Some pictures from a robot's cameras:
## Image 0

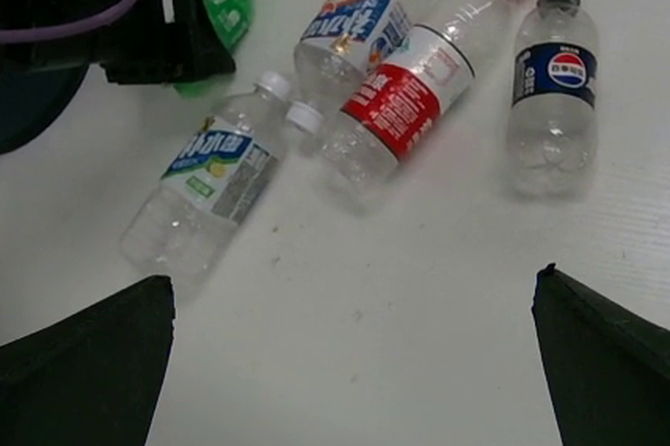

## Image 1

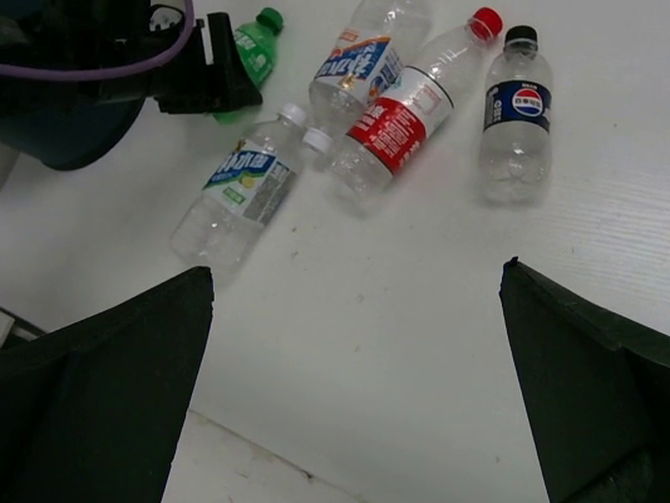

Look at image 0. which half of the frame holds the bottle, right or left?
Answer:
right
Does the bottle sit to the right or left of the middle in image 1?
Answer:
right
